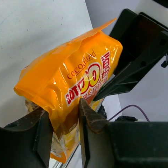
In this picture, how far from the camera is the pouch at (74, 77)? No need to be exact. Tell me briefly.
Approximately 131 mm.
In this picture, how far from the camera is point (91, 114)? No need to be exact. Tell me briefly.
Approximately 102 mm.
In this picture, how far from the camera is point (7, 16)? No need to be exact. Tell me briefly.
Approximately 250 mm.
In this picture, how far from the camera is point (73, 69)? No need to be exact. Tell me briefly.
Approximately 131 mm.
In this picture, how far from the camera is point (46, 93)? No need to be exact. Tell me briefly.
Approximately 109 mm.
In this picture, how far from the camera is point (18, 33)? No need to be exact. Tell me briefly.
Approximately 269 mm.
is point (151, 116) further away than 1400 mm from cam
no
